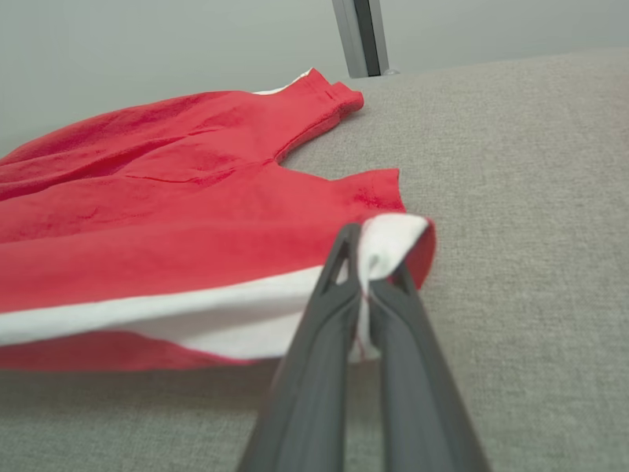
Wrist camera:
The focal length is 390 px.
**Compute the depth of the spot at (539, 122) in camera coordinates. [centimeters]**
Approx. 23.7 cm

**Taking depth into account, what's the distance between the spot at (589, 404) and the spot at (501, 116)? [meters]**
Approx. 0.204 m

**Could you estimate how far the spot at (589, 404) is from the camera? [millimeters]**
Approx. 113 mm

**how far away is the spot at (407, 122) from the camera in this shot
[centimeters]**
Approx. 28.0 cm

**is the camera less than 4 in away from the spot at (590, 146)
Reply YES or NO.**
NO

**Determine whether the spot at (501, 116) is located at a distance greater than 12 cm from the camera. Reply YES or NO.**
YES

